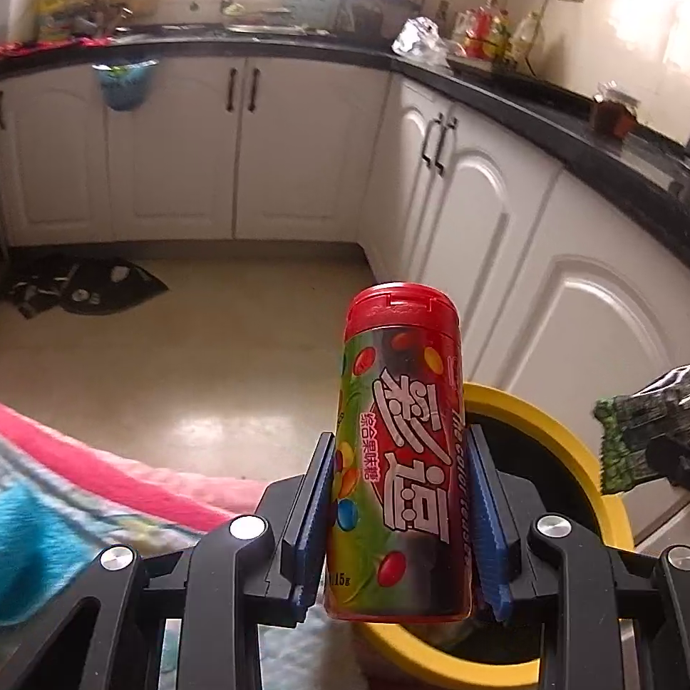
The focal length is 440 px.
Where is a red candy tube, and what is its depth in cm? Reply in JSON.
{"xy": [396, 533], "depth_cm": 9.0}
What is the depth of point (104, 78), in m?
0.777
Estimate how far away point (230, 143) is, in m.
1.113
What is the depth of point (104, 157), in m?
1.002
